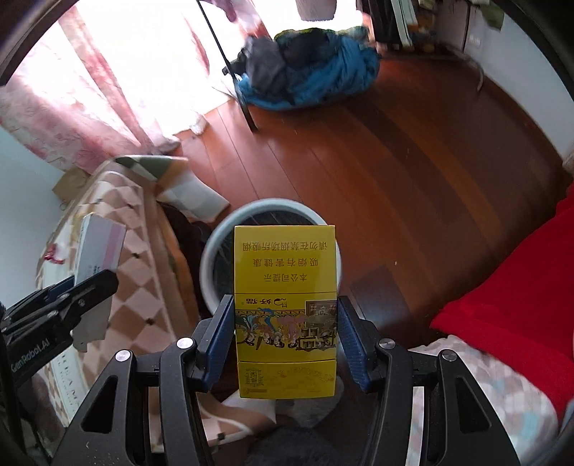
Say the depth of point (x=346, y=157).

It's roughly 71.2cm from the lens.

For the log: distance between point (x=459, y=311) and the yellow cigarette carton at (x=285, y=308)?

44.9cm or so.

